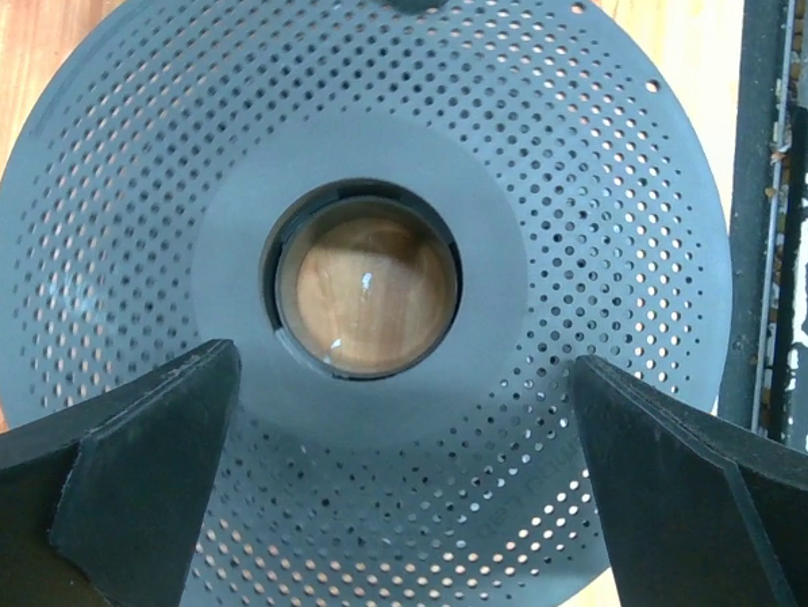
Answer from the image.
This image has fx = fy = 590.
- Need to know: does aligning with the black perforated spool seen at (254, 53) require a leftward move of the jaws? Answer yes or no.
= Yes
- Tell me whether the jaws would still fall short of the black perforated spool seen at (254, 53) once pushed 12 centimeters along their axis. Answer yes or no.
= No
